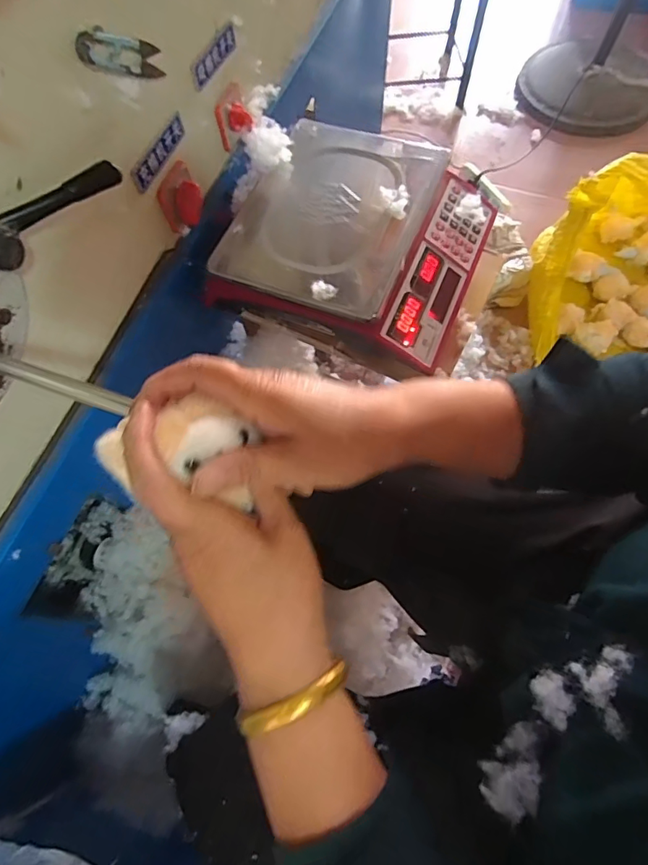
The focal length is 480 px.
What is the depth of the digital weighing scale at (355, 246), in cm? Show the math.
Opposite edges: (239, 202), (471, 283)
Physical size ≈ 33.1 cm
Size in pixels = √((471 - 239)² + (283 - 202)²) = 246 px
Distance from the camera = focal length · physical size / size in pixels = 480 · 33.1 / 246 = 64.6 cm
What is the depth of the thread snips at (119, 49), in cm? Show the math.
Opposite edges: (74, 44), (165, 73)
Physical size ≈ 8.6 cm
Size in pixels = √((165 - 74)² + (73 - 44)²) = 96 px
Distance from the camera = focal length · physical size / size in pixels = 480 · 8.6 / 96 = 43.0 cm
